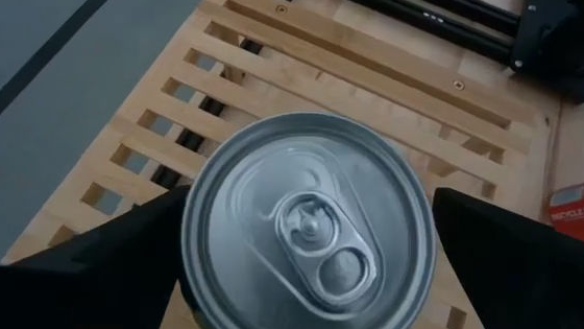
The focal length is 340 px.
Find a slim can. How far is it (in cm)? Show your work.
Position in the image: (309, 241)
Opposite edges: (183, 222), (432, 222)
Apparent size = 432 - 183 = 249 px
Real size ≈ 5.7 cm
Distance from the camera = focal length · real size / apparent size = 340 · 5.7 / 249 = 7.8 cm
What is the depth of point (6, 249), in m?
1.059
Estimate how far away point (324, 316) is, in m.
0.072
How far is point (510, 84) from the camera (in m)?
0.451
